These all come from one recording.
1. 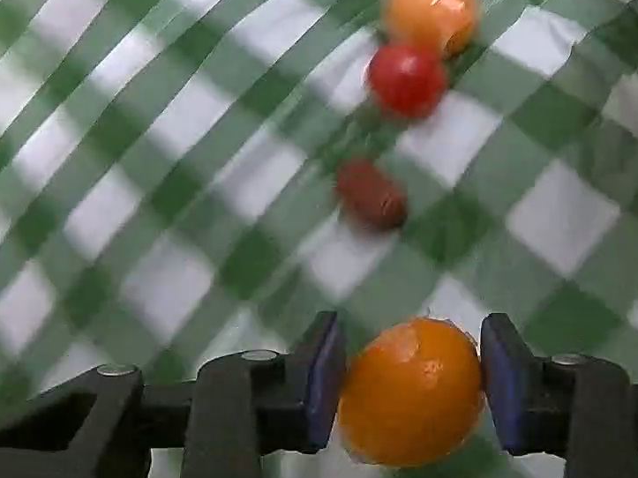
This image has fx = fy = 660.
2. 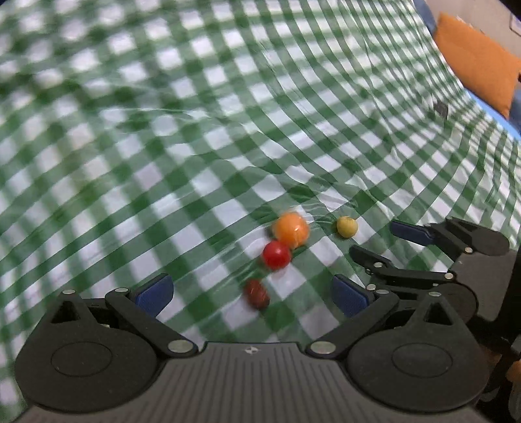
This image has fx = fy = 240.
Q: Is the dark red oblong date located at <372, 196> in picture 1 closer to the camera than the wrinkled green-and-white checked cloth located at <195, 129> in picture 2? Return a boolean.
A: True
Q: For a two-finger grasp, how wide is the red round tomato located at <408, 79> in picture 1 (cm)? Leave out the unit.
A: 3.2
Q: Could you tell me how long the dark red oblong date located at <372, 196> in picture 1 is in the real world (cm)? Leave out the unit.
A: 3.2
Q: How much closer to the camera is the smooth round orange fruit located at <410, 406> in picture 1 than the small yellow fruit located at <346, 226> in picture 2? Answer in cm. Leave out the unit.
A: 13.7
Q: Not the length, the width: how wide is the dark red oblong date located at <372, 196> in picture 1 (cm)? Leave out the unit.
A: 2.2
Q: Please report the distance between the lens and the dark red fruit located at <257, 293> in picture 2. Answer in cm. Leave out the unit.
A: 22.7
